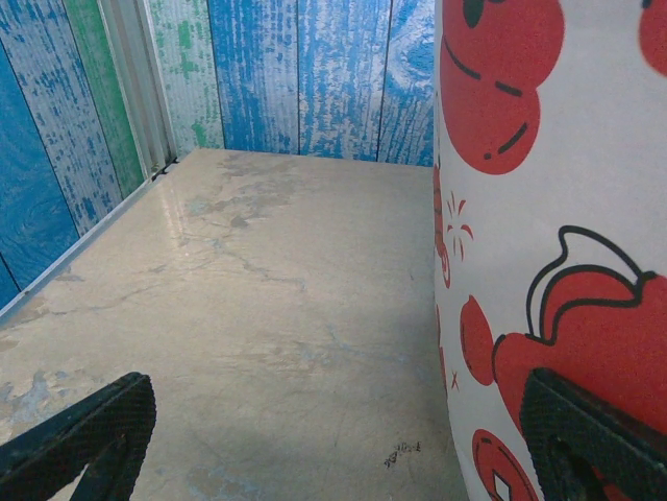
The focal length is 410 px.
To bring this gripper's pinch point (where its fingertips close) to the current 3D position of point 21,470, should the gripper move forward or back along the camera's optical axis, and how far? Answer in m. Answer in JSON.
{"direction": "back", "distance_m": 0.037}

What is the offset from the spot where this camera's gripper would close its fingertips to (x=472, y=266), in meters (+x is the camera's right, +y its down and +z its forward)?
(0.038, -0.029, 0.018)

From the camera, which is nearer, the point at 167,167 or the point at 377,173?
the point at 377,173

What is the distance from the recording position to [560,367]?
0.086m

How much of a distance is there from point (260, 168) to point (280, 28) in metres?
0.146

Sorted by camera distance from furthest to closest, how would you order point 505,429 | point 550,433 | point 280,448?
point 280,448
point 505,429
point 550,433

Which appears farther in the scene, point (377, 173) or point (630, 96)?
point (377, 173)

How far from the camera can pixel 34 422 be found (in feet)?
0.683

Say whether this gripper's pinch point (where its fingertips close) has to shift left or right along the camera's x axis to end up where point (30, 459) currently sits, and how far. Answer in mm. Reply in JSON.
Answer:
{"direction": "left", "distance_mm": 46}

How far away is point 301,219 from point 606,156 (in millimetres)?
311

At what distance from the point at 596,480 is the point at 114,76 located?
50.3cm

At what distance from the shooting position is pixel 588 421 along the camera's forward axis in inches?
2.79

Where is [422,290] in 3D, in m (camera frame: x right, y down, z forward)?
(0.063, 0.029, 0.296)

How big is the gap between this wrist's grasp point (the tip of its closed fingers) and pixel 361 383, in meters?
0.144

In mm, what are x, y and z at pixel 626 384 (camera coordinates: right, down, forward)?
(51, 24, 71)

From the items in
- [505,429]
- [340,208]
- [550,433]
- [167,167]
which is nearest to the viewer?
[550,433]

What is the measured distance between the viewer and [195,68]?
457 millimetres

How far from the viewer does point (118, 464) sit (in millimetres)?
83

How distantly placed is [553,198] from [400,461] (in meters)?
0.164

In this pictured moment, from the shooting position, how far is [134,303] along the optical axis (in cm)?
27.9

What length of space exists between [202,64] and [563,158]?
18.33 inches

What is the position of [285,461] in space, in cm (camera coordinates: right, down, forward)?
(-2.4, 10.2, 19.6)

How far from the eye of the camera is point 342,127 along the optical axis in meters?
0.473

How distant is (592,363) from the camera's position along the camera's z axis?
77 millimetres

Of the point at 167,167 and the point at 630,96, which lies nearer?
the point at 630,96

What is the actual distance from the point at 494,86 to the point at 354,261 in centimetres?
23.8

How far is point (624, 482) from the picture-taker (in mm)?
63
